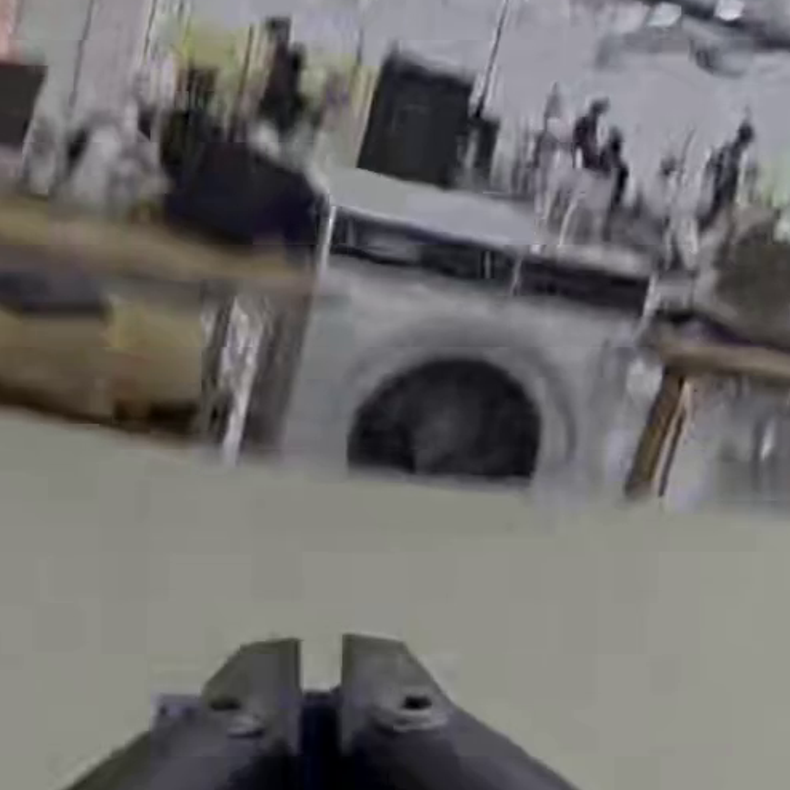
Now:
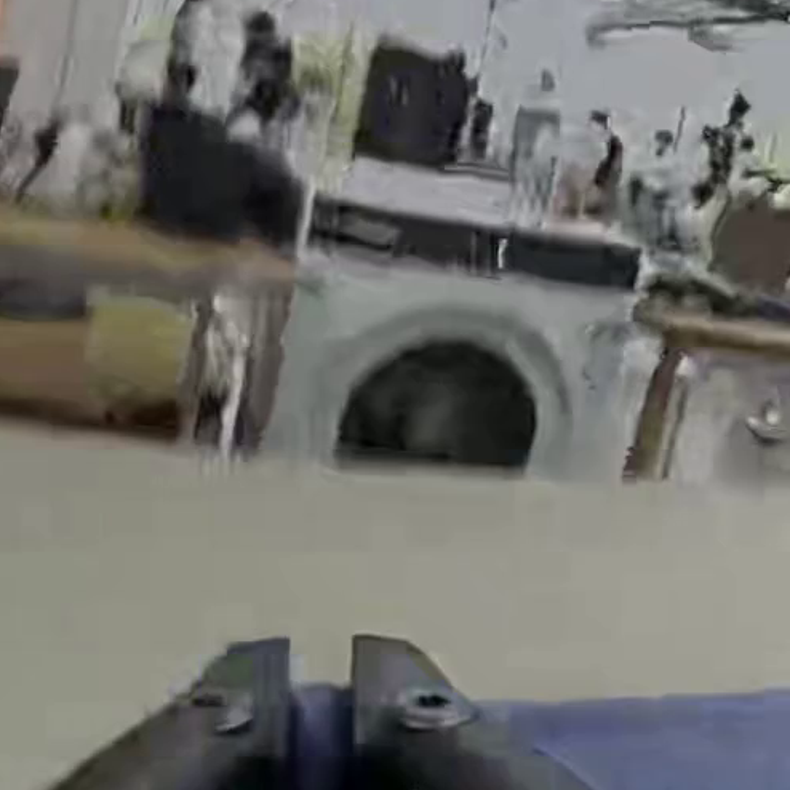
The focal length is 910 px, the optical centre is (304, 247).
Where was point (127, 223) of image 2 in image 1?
[153, 228]
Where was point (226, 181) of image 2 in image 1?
[250, 191]
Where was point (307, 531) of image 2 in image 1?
[324, 538]
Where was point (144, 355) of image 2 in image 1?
[162, 358]
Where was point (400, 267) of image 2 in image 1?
[416, 283]
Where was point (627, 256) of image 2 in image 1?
[637, 282]
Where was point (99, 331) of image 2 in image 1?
[117, 332]
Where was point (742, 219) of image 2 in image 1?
[745, 248]
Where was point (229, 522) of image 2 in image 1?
[246, 525]
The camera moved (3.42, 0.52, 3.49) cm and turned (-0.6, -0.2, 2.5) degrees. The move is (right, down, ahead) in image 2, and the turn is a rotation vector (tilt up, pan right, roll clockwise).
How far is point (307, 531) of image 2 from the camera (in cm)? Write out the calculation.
In image 1: (324, 538)
Lens distortion: too large to triangulate
Depth ≈ 91.0 cm
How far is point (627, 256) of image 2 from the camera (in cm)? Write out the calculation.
In image 1: (637, 282)
Lens distortion: too large to triangulate
Depth ≈ 147.3 cm
